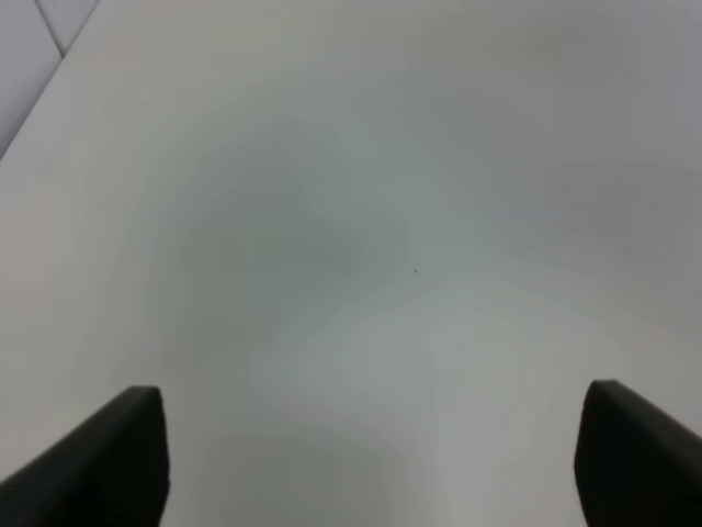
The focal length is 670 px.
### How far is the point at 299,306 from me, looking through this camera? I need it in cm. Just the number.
39.8

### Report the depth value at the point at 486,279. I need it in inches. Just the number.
16.0

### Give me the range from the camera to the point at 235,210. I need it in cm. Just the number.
44.7

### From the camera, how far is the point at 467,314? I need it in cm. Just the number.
39.1

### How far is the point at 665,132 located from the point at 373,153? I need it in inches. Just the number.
8.1

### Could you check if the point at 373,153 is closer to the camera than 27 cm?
no

